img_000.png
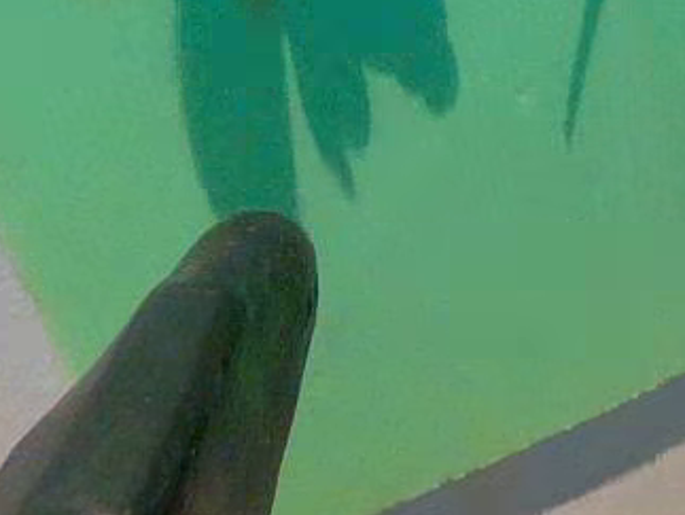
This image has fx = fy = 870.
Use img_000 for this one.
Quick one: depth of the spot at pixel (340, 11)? About 7.9 in
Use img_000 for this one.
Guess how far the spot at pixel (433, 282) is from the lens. About 9.6 in
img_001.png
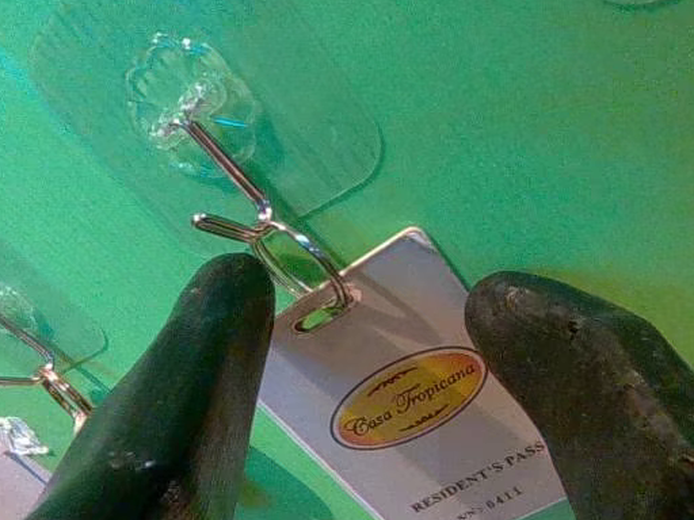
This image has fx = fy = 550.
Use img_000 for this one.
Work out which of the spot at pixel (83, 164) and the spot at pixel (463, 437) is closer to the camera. The spot at pixel (83, 164)
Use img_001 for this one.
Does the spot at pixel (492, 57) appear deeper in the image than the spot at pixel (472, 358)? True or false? False
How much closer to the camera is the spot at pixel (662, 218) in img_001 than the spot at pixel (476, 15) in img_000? 4.4 in
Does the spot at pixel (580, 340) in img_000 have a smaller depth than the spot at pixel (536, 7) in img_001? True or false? False
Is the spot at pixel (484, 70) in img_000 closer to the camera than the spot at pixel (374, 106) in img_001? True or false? False
